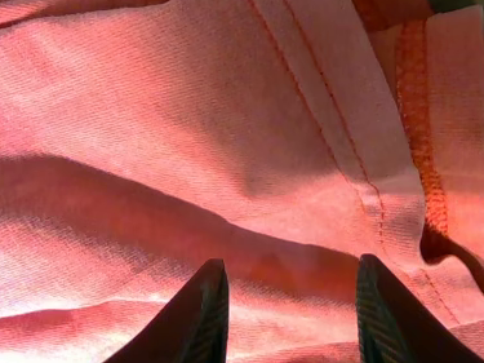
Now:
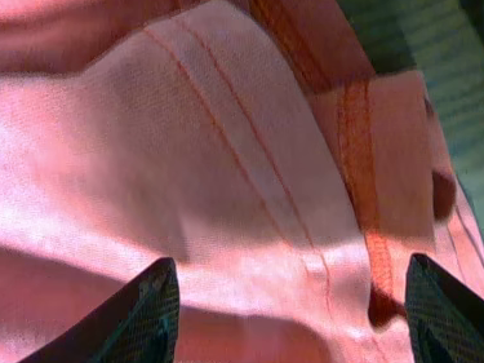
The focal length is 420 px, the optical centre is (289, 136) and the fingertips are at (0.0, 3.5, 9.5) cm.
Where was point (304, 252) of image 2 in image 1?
[360, 185]
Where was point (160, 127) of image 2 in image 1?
[227, 52]
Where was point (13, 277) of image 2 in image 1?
[100, 196]
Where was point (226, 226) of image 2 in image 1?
[286, 153]
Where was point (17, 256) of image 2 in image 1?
[102, 178]
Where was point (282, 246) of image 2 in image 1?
[338, 177]
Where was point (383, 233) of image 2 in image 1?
[438, 168]
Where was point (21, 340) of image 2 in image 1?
[102, 247]
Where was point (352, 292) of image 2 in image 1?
[406, 228]
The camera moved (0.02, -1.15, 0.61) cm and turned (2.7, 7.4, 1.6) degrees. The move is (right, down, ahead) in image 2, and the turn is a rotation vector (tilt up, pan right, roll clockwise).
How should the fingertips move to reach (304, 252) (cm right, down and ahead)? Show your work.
In image 1: (360, 185)
Lens distortion: small
With the camera's turn undone = (360, 185) rotated by (-2.7, -7.4, -1.6) degrees = (307, 203)
Shift in y = 203 - 252 = -49 px
Pixels from centre = 203 - 136 = 67 px
Depth = (focal length × move down - pixels from centre × move ahead) / shift = (420 × (-1.15) - 67 × 0.61) / (-49) = (-483 - 40.87) / (-49) = -523.87 / (-49) = 10.7 cm
Right of the camera = (x - centre x) × depth / focal length = (304 - 289) × 10.7 / 420 = 0.4 cm
Down from the camera = (y - centre y) × depth / focal length = (252 - 136) × 10.7 / 420 = 3.0 cm
Offset = (right, down, depth) - fingertips = (0.4, 3.0, 10.7) - (0.0, 3.5, 9.5) = (0.4, -0.5, 1.2) cm
Between the fingers? maybe
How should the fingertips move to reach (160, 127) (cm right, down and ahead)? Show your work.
In image 1: (227, 52)
Lens distortion: small
With the camera's turn undone = (227, 52) rotated by (-2.7, -7.4, -1.6) degrees = (169, 73)
Shift in y = 73 - 127 = -54 px
Pixels from centre = 73 - 136 = -63 px
Depth = (focal length × move down - pixels from centre × move ahead) / shift = (420 × (-1.15) - (-63) × 0.61) / (-54) = (-483 - (-38.43)) / (-54) = -444.57 / (-54) = 8.2 cm
Right of the camera = (x - centre x) × depth / focal length = (160 - 289) × 8.2 / 420 = -2.5 cm
Down from the camera = (y - centre y) × depth / focal length = (127 - 136) × 8.2 / 420 = -0.2 cm
Offset = (right, down, depth) - fingertips = (-2.5, -0.2, 8.2) - (0.0, 3.5, 9.5) = (-2.5, -3.7, -1.3) cm
Between the fingers? no
